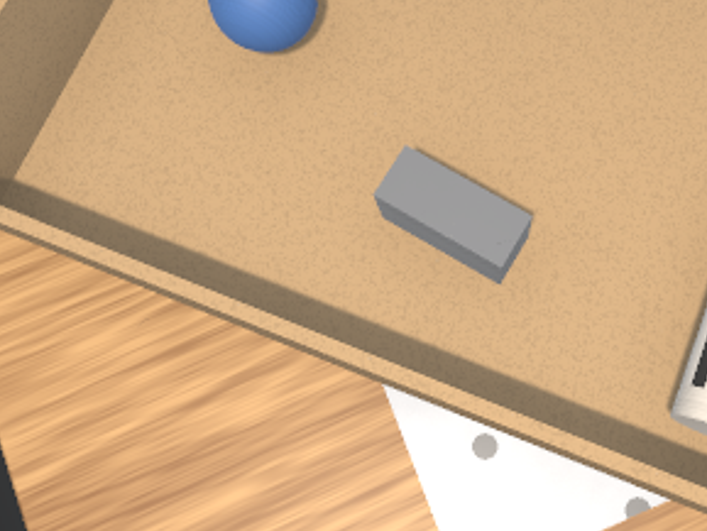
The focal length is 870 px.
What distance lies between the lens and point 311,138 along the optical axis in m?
0.483

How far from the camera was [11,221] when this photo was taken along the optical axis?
417mm

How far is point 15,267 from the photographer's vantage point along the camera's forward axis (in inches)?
19.44

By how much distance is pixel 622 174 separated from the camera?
1.485 feet

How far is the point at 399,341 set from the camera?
0.451 meters

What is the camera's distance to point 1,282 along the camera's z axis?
1.618ft

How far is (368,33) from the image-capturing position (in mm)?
493

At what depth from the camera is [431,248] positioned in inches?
18.09
